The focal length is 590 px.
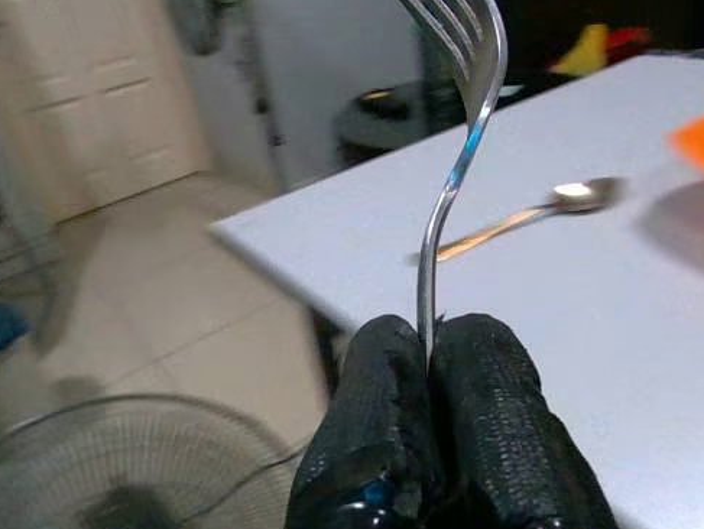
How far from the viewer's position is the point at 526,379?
0.239 ft

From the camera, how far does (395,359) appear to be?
0.080m

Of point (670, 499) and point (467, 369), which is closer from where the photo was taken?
point (467, 369)

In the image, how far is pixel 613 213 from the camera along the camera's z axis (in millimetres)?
435

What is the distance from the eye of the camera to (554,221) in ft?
1.443

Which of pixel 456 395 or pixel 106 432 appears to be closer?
pixel 456 395

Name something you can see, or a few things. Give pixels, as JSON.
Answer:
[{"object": "fork", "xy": [483, 78]}]

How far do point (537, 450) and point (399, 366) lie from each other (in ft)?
0.075

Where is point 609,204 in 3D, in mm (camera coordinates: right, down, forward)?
(201, -46, 447)

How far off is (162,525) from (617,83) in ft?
2.633

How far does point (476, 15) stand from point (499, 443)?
80 mm

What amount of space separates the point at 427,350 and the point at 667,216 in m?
0.397

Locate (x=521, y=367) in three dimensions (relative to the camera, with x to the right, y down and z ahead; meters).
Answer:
(0.022, 0.014, 0.076)

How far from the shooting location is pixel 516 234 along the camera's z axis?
1.421ft

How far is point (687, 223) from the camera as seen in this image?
40.5 cm

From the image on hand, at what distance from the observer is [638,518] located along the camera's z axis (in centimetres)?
22.2

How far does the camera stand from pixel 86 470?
65.3 centimetres

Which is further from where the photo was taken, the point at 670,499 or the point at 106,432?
the point at 106,432
